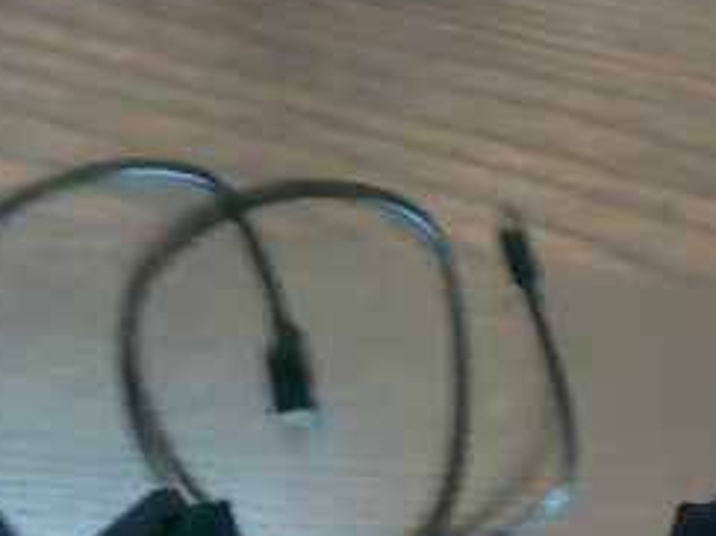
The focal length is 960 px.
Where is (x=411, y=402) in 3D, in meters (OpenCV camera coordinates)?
(0.021, 0.049, 0.357)

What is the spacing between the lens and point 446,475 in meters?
0.359

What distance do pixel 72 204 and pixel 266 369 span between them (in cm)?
8.7

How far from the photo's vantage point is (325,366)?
1.149 ft

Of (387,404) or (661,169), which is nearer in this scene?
(387,404)

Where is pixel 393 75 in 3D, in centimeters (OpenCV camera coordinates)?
(1.4, -7.3, 35.9)

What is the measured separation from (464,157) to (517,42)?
52 mm

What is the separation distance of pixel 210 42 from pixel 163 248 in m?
0.075

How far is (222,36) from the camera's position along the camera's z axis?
13.60 inches

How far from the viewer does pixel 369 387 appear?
0.354m

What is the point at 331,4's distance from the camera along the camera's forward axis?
0.354 metres

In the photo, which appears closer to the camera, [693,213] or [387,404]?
[387,404]

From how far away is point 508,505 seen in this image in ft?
1.193

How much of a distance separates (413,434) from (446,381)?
0.023m

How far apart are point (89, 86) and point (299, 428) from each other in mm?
139

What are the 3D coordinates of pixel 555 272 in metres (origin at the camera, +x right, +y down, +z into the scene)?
(0.078, 0.002, 0.371)

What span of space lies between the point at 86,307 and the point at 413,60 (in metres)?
0.147

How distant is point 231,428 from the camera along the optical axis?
1.124ft

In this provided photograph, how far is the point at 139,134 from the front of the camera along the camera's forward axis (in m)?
0.338

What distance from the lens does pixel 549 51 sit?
1.224ft
